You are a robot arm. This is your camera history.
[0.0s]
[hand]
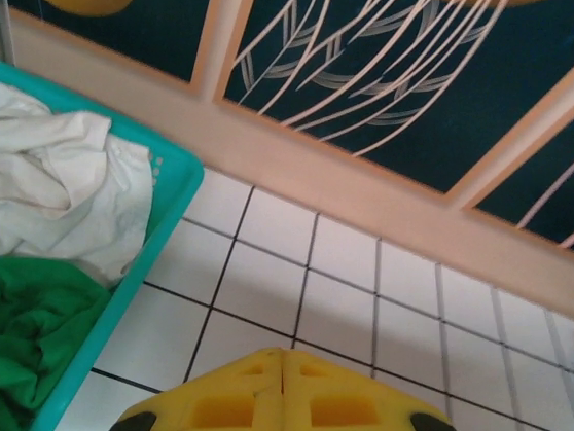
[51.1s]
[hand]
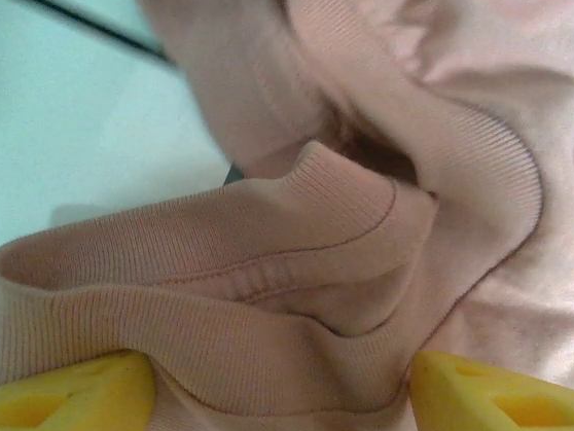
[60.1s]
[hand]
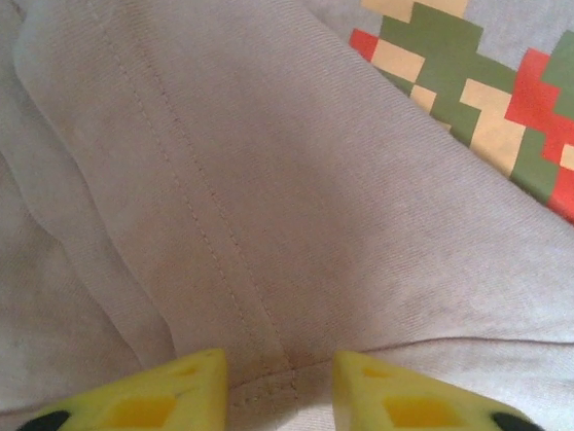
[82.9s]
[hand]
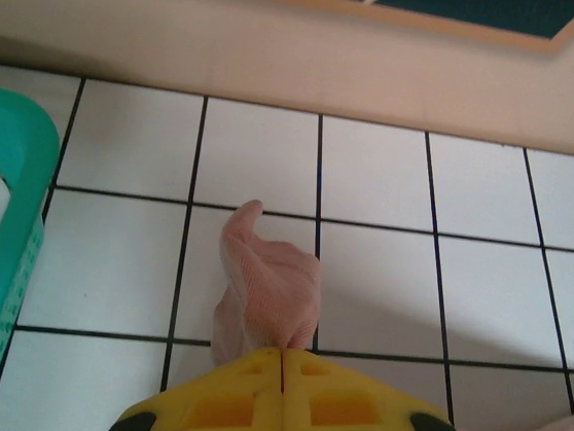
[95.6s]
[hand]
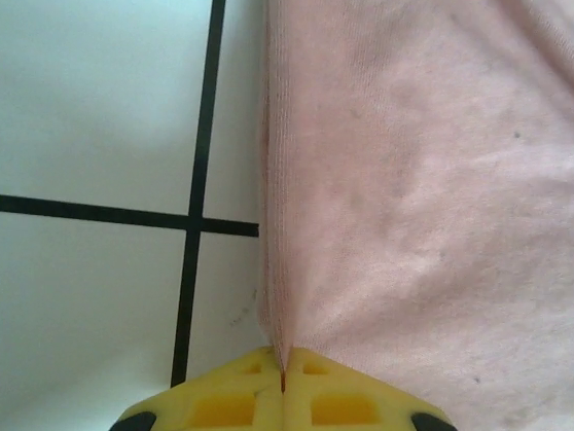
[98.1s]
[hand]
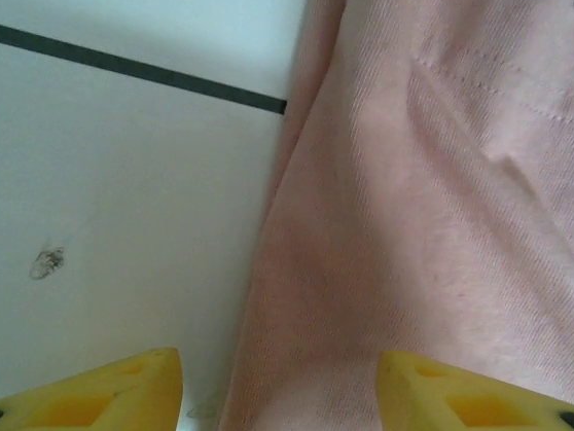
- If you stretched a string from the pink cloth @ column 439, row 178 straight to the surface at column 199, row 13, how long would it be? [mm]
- It's about 79 mm.
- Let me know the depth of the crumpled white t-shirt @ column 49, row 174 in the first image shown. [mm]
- Around 388 mm.
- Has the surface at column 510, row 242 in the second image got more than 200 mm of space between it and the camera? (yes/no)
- No.
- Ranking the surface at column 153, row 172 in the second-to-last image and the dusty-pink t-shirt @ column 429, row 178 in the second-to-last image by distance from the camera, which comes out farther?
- Farther: the dusty-pink t-shirt @ column 429, row 178 in the second-to-last image
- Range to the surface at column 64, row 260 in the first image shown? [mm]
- Looks like 383 mm.
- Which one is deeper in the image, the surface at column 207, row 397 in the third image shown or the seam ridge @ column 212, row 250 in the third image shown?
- The farther one is the seam ridge @ column 212, row 250 in the third image shown.
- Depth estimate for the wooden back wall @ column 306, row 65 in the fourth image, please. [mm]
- Estimated at 307 mm.
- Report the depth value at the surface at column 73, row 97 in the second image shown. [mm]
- Its depth is about 93 mm.
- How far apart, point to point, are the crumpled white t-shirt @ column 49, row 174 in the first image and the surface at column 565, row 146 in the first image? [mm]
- Somewhere around 544 mm.
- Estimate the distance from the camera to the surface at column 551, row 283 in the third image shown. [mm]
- Maybe 116 mm.
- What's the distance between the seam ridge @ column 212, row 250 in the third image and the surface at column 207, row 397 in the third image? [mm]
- Roughly 42 mm in a straight line.
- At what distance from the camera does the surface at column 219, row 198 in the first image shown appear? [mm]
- The surface at column 219, row 198 in the first image shown sits about 537 mm away.
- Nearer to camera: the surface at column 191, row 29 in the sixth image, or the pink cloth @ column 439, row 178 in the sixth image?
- Going with the surface at column 191, row 29 in the sixth image.
